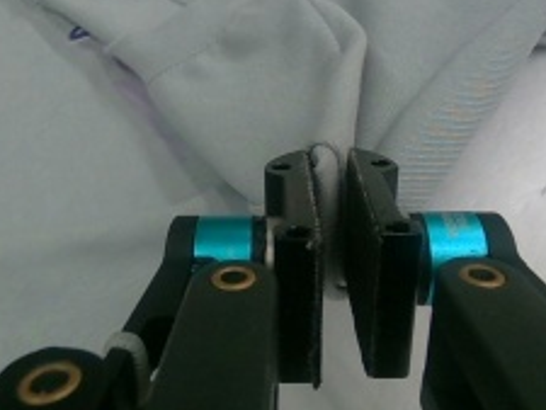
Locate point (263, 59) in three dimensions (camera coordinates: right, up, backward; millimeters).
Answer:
(-3, 47, -168)

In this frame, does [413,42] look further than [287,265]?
Yes

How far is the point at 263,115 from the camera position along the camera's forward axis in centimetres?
15.9

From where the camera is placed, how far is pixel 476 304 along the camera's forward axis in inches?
2.70

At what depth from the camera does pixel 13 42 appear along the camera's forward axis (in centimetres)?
22.7

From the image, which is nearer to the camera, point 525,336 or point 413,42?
point 525,336

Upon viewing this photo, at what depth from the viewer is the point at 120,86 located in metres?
0.195

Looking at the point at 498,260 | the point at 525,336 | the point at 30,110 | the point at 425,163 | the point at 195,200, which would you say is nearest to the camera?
the point at 525,336

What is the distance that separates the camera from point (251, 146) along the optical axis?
154mm

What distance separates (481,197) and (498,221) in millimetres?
53

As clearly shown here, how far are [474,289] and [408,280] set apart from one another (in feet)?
0.048

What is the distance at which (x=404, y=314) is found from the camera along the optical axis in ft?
0.285

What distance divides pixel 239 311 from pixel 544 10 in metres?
0.136

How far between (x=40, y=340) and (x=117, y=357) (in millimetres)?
86

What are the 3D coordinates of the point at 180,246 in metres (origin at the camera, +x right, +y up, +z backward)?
(-0.016, -0.007, -0.091)

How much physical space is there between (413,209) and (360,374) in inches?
1.67

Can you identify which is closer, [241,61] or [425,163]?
[425,163]

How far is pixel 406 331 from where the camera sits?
0.088 m

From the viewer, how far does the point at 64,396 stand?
0.057m

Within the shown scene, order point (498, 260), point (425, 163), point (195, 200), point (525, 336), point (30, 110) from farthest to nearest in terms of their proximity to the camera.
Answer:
1. point (30, 110)
2. point (195, 200)
3. point (425, 163)
4. point (498, 260)
5. point (525, 336)

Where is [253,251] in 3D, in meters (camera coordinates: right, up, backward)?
(-0.003, -0.008, -0.089)

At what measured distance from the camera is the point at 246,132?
15.9cm

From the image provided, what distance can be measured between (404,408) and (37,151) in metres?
0.145
